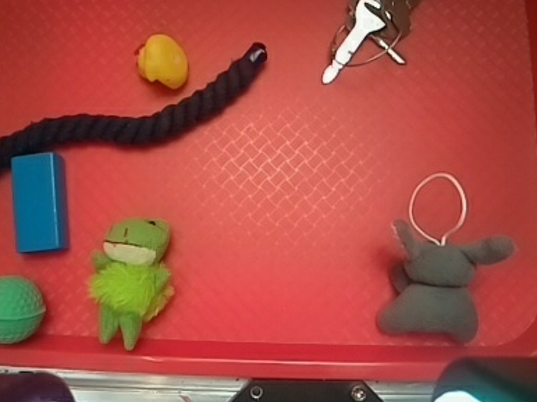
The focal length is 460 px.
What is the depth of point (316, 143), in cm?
29.6
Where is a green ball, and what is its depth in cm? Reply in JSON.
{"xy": [7, 308], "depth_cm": 26.4}
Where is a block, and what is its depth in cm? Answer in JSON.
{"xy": [42, 203], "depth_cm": 28.4}
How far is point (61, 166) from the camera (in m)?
0.29
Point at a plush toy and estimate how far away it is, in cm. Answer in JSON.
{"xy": [134, 278], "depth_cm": 26.6}
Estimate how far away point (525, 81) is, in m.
0.30
